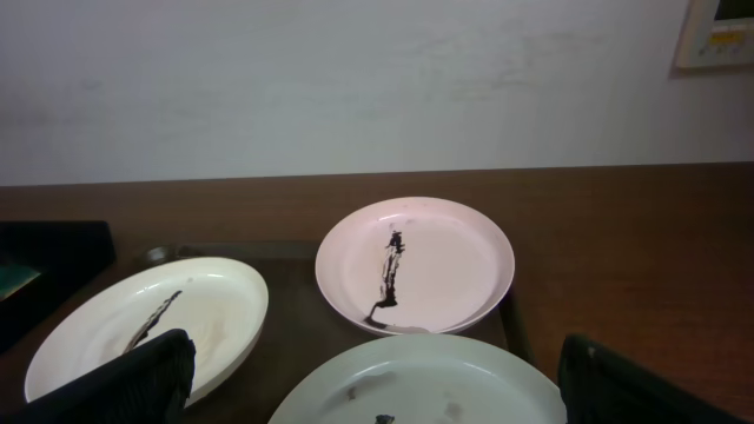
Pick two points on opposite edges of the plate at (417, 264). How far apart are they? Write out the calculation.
Physical size ≈ 18.8 cm
Edge pixels: (316, 266), (514, 266)
Size in pixels = 514 - 316 = 198 px
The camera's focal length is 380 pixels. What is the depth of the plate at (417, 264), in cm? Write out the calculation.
Depth = focal length × physical size / size in pixels = 380 × 18.8 / 198 = 36.1 cm
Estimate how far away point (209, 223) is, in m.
0.526
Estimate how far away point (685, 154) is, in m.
0.562
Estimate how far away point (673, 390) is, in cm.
6.5
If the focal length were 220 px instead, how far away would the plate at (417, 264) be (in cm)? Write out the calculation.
Depth = focal length × physical size / size in pixels = 220 × 18.8 / 198 = 20.9 cm
